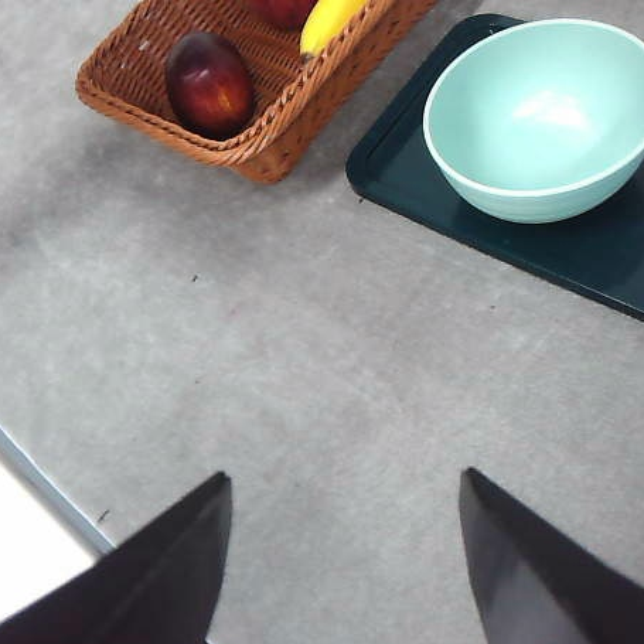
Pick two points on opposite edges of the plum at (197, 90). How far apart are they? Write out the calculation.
Physical span: about 5.9 cm
Opposite edges: (170, 104), (247, 66)
Apparent span = sqrt((247 - 170)^2 + (104 - 66)^2) = 86 px
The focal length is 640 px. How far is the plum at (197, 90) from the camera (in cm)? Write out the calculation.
Distance from the camera = focal length * physical span / apparent span = 640 * 5.9 / 86 = 43.9 cm
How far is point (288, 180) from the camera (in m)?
0.441
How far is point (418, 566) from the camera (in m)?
0.302
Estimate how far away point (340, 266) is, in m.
0.395
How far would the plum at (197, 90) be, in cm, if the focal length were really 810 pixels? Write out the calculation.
Distance from the camera = focal length * physical span / apparent span = 810 * 5.9 / 86 = 55.6 cm
